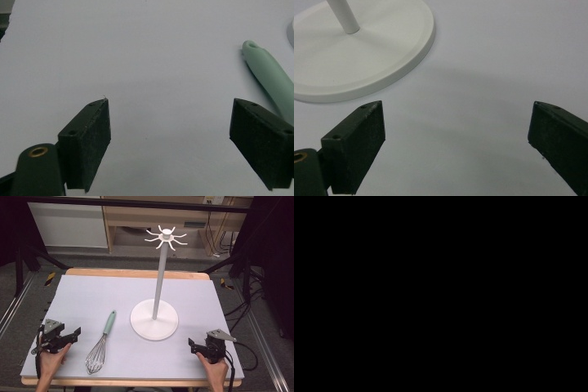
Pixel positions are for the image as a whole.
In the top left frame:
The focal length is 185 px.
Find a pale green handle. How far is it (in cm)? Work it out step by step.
Pixel: (277, 89)
Endpoints: (267, 93), (288, 76)
Apparent span = √((288 − 267)² + (93 − 76)²) = 27 px
Physical span ≈ 2.4 cm
Distance = focal length × physical span / apparent span = 185 × 2.4 / 27 = 16.4 cm
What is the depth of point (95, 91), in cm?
17.8
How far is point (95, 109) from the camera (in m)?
0.086
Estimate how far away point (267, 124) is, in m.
0.075
